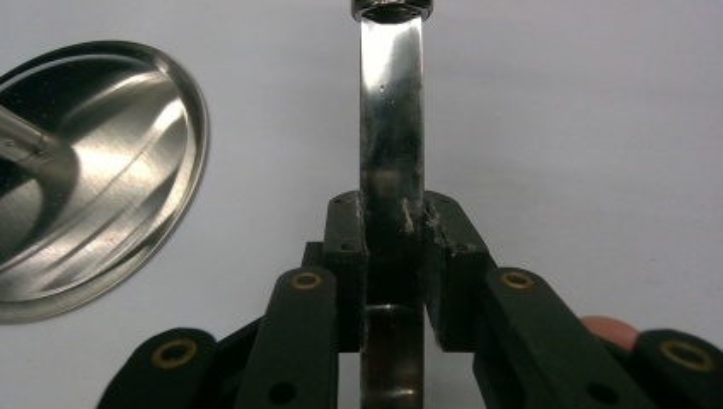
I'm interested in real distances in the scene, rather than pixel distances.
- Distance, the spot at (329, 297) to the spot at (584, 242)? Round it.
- 5 in
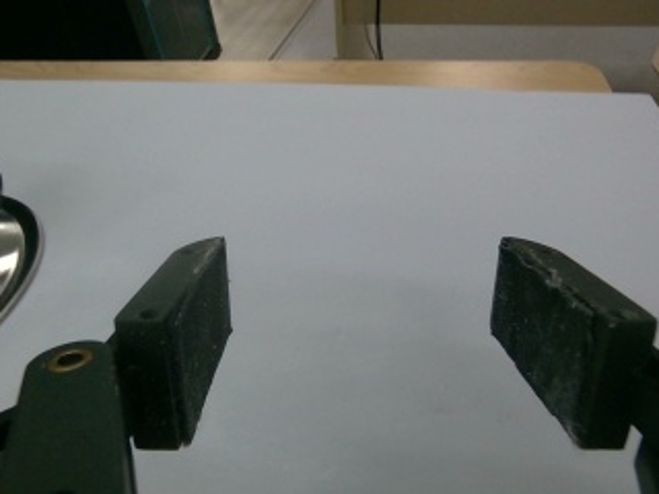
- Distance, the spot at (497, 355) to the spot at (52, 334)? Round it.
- 7 in
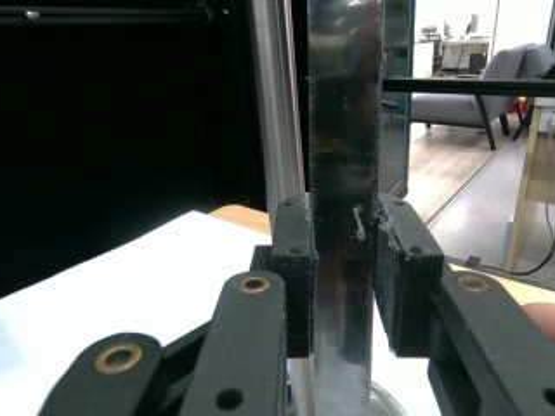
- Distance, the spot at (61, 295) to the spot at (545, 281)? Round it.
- 64 in
